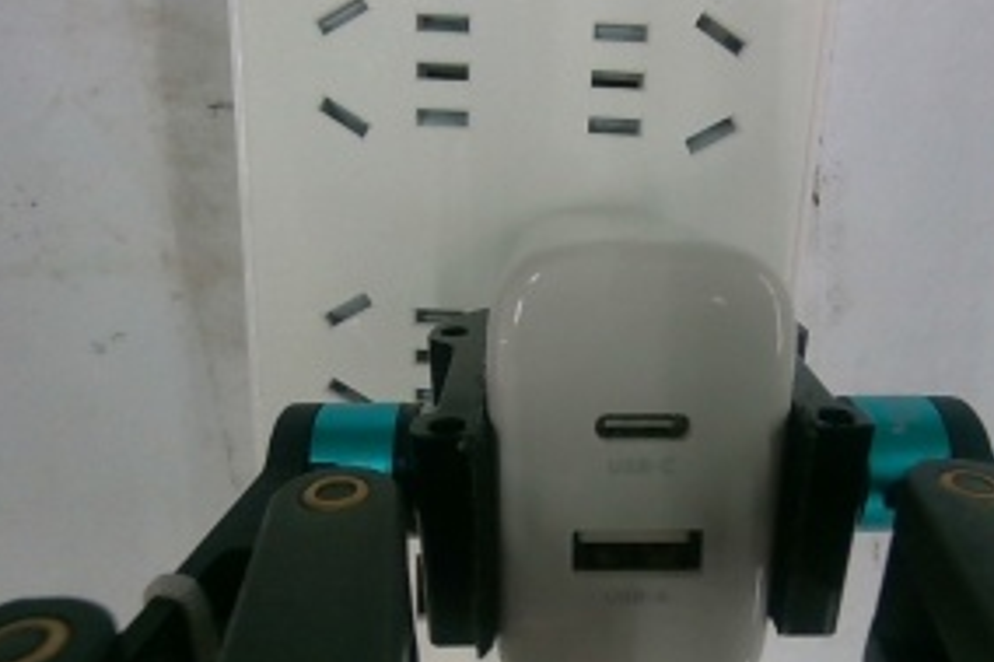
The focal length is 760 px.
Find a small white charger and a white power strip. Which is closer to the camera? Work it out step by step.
Small white charger: pixel (638, 323), depth ≈ 7.8 cm
White power strip: pixel (453, 113), depth ≈ 11.1 cm
Comparison: 7.8 < 11.1
Answer: small white charger
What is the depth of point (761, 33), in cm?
10.8
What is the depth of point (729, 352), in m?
0.079
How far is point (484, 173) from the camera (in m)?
0.113
